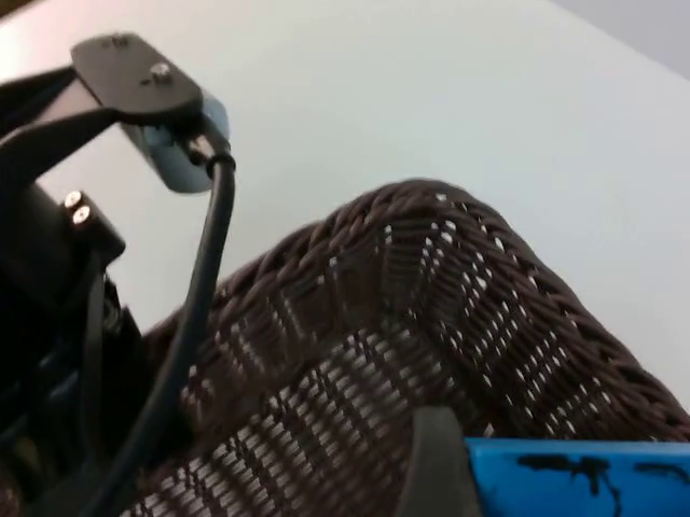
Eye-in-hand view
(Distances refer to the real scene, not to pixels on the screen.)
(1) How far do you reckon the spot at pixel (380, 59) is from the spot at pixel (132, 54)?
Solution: about 377mm
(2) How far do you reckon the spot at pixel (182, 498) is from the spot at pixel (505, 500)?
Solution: about 273mm
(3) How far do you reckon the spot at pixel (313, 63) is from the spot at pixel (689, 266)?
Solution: about 321mm
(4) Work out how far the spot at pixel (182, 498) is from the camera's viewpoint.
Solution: about 343mm
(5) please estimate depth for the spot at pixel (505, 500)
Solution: about 105mm
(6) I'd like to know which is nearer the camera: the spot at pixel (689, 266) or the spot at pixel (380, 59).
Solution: the spot at pixel (689, 266)
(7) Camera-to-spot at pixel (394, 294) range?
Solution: about 373mm
